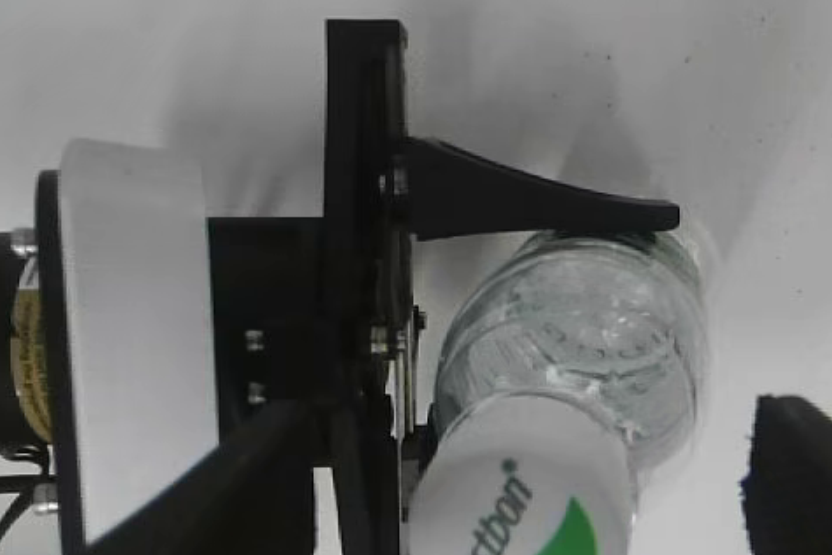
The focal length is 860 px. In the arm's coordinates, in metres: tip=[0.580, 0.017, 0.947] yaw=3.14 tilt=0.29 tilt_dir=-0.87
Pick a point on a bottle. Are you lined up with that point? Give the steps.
Bottle: pixel (582, 331)
Spot straight below the gripper: (533, 463)
Error right in the picture: about 0.001 m
Error up in the picture: about 0.005 m
Picture right, in the arm's axes = (cos(yaw), sin(yaw)) = (cos(3.14), sin(3.14)) = (-1.000, 0.002)
Picture up, in the arm's axes = (-sin(yaw), cos(yaw)) = (-0.002, -1.000)
Move = error right * picture right + error up * picture up = 0.001 * (-1.000, 0.002) + 0.005 * (-0.002, -1.000) = (-0.001, -0.005) m
Target = tip + move = (0.580, 0.017) + (-0.001, -0.005) = (0.579, 0.012) m
Length of the move = sqrt((-0.001)^2 + (-0.005)^2) = 0.005 m
Lined up (within 0.02 m)? 0.005 < 0.02, so yes
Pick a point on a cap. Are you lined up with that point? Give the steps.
Cap: pixel (524, 545)
Spot straight below the gripper: (533, 463)
Error right in the picture: about 0.000 m
Error up in the picture: about -0.009 m
Picture right, in the arm's axes = (cos(yaw), sin(yaw)) = (cos(3.14), sin(3.14)) = (-1.000, 0.002)
Picture up, in the arm's axes = (-sin(yaw), cos(yaw)) = (-0.002, -1.000)
Move = error right * picture right + error up * picture up = 0.000 * (-1.000, 0.002) + (-0.009) * (-0.002, -1.000) = (0.000, 0.009) m
Target = tip + move = (0.580, 0.017) + (0.000, 0.009) = (0.580, 0.026) m
Length of the move = sqrt(0.000^2 + 0.009^2) = 0.009 m
Lined up (within 0.02 m)? 0.009 < 0.02, so yes
